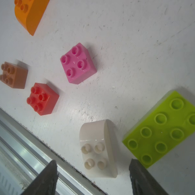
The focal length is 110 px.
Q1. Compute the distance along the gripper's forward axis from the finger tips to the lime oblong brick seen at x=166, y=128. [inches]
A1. 0.3 inches

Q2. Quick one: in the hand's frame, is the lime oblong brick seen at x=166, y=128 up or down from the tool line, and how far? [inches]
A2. 1.1 inches up

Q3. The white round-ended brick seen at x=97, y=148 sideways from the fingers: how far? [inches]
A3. 0.3 inches to the right

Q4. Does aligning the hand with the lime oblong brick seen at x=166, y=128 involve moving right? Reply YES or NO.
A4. YES

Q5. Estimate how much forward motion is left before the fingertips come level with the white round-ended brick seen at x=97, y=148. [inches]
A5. 0.8 inches

